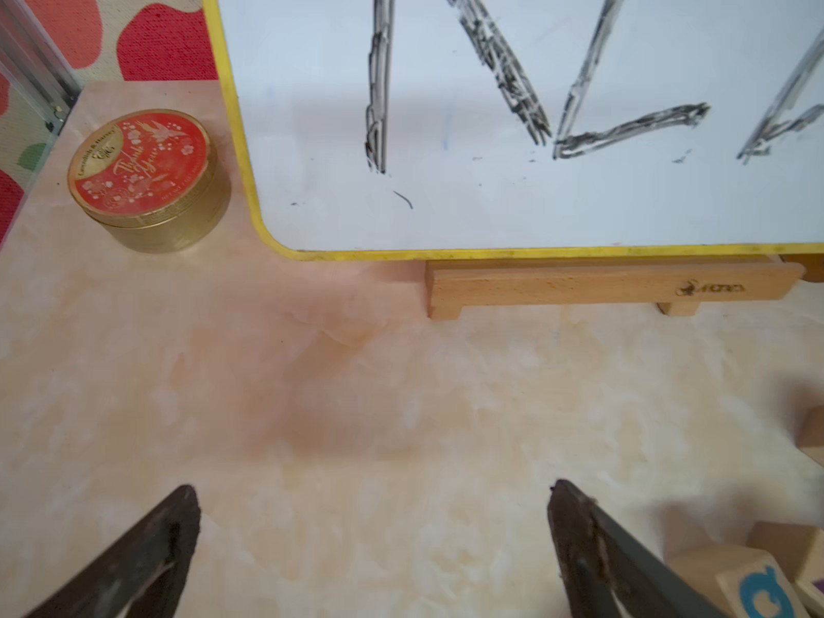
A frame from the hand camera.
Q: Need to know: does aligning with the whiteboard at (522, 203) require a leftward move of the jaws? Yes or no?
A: No.
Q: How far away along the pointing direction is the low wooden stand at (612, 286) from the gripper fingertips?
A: Around 10.3 cm.
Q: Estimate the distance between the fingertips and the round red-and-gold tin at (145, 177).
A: Around 24.7 cm.
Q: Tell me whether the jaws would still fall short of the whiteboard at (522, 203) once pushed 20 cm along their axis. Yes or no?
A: No.
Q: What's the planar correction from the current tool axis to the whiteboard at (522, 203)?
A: Right by 7.8 cm and up by 5.1 cm.
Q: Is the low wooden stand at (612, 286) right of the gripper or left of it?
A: Right.
